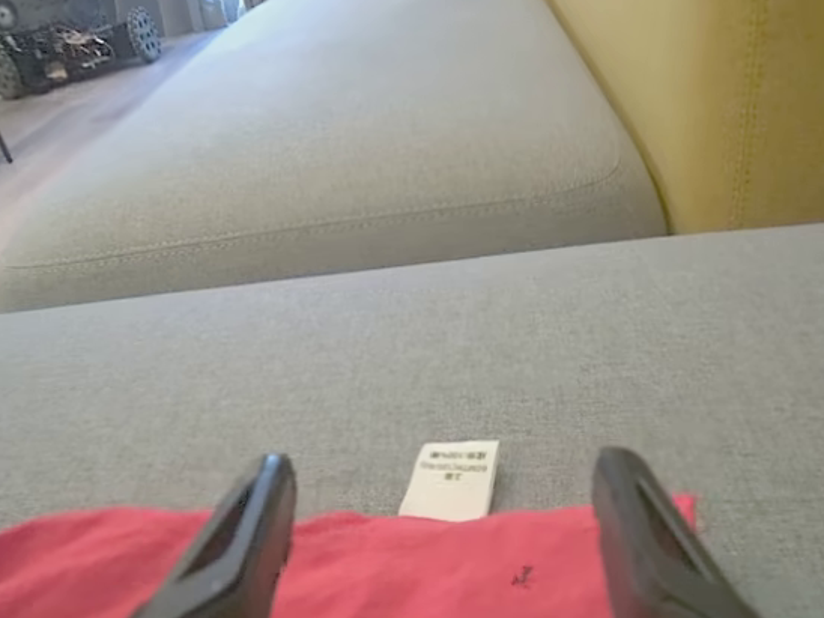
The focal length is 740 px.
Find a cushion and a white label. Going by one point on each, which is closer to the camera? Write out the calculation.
Cushion: at (388, 133), depth ≈ 61.8 cm
White label: at (454, 471), depth ≈ 23.3 cm
Compare the depths: 23.3 < 61.8
Closer to the camera: white label
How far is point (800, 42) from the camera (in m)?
0.433
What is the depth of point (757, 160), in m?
0.484
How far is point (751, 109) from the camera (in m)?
0.468
